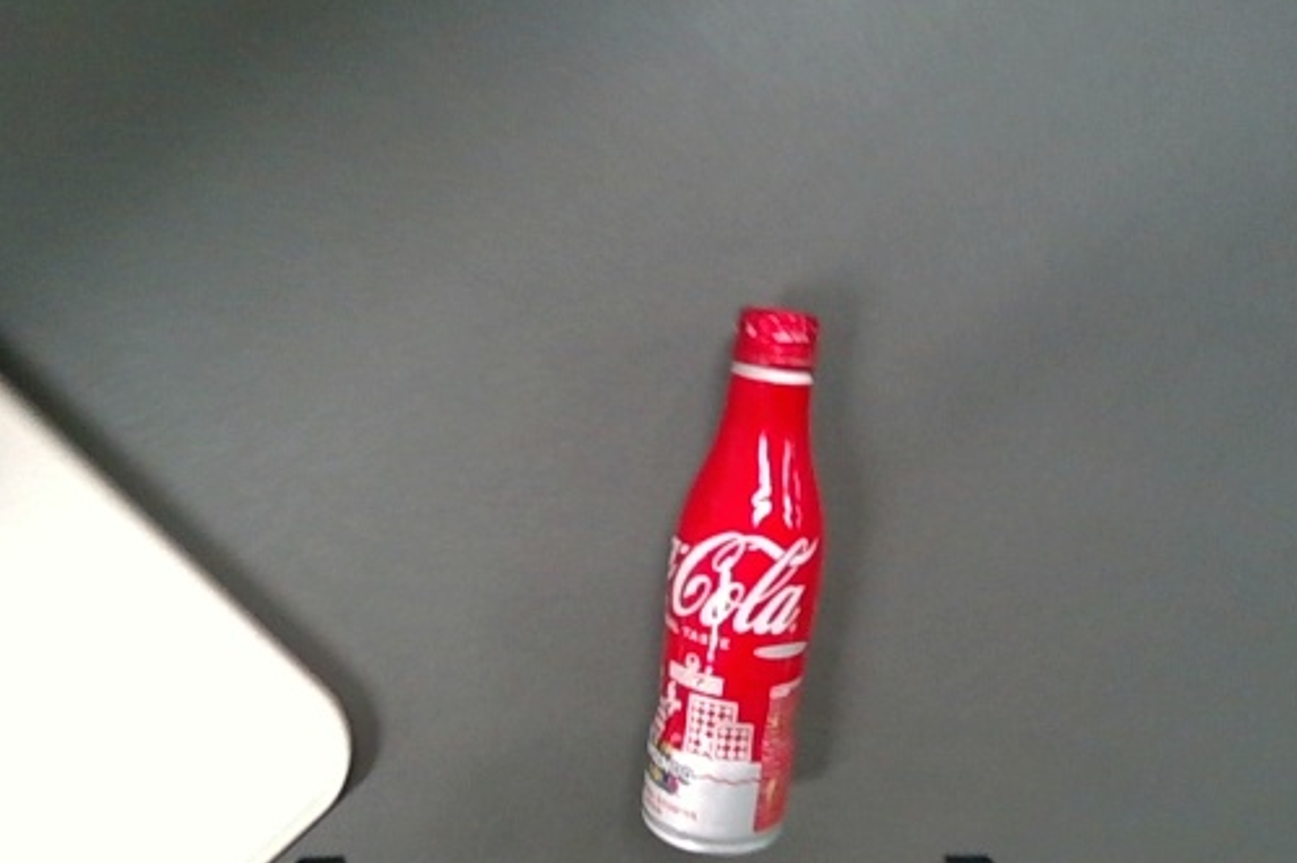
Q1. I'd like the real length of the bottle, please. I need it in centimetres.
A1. about 18.3 centimeters

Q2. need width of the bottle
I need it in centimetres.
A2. about 4.9 centimeters

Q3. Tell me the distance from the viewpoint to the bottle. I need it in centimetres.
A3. about 32.0 centimeters

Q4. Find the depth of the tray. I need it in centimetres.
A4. about 37.3 centimeters

